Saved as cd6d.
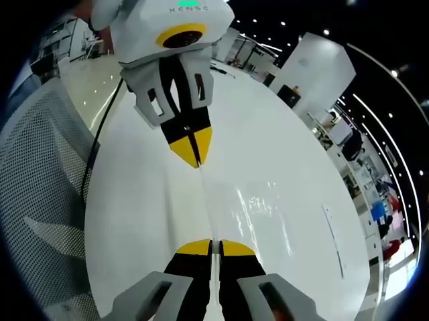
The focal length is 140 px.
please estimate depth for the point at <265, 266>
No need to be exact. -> Approx. 183mm.
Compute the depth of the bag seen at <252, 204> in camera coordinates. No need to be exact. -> Approx. 250mm.
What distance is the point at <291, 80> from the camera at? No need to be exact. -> Approx. 1970mm.
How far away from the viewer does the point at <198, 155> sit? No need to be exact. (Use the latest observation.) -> Approx. 146mm.
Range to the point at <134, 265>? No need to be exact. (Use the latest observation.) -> Approx. 120mm.
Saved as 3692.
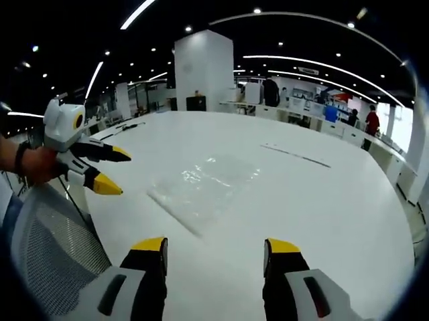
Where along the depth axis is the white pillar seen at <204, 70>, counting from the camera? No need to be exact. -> Approx. 2230mm.
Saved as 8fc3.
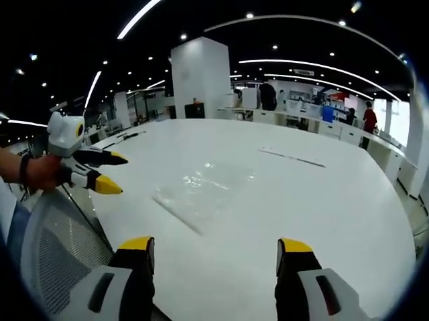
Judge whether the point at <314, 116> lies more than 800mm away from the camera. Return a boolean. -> True
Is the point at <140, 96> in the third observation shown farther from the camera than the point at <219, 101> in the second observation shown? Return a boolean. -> True
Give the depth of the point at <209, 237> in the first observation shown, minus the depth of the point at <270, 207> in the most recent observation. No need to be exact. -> -91mm.
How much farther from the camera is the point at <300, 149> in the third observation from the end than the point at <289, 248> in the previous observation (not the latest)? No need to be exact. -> 453mm.
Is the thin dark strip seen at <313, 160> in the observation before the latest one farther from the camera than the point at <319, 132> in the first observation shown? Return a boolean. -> False
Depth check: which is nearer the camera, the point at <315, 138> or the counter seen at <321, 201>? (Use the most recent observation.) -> The counter seen at <321, 201>.
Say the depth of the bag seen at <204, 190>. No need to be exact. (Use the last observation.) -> Approx. 339mm.
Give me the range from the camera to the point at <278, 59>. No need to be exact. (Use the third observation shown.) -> Approx. 3474mm.
